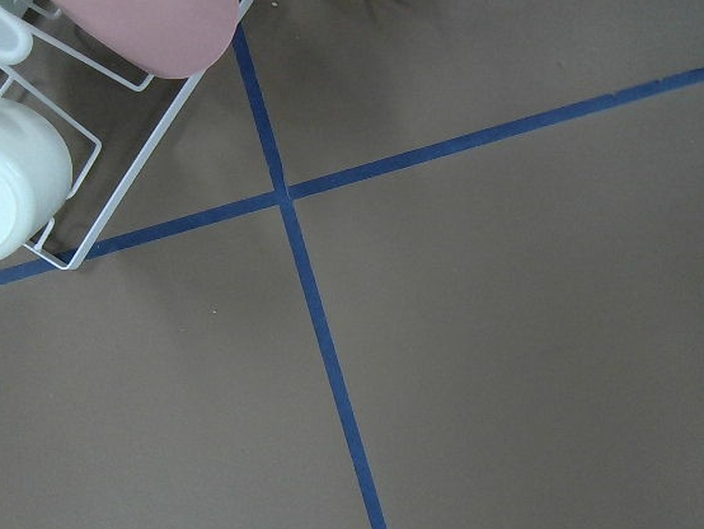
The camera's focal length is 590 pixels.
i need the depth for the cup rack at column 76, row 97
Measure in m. 0.404
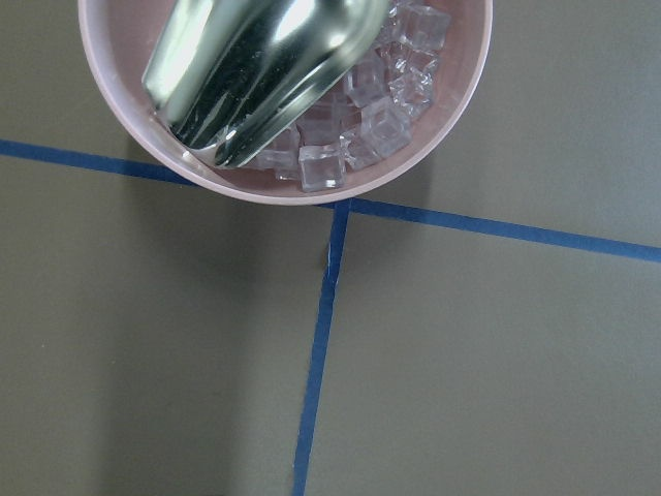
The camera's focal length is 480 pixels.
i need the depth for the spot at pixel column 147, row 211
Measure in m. 0.320
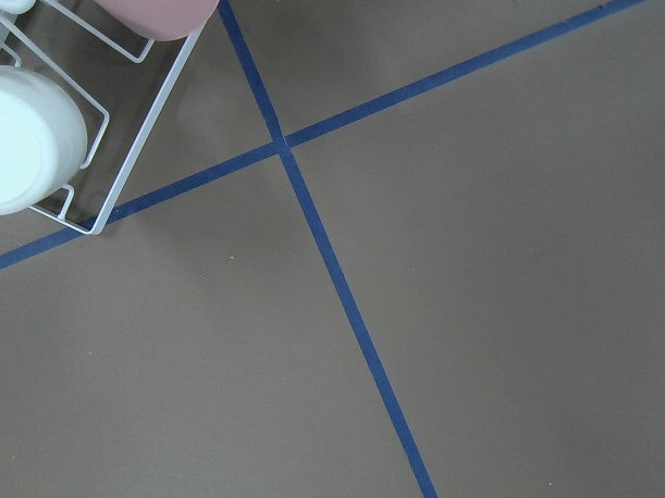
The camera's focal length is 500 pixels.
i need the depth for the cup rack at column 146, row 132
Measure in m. 0.380
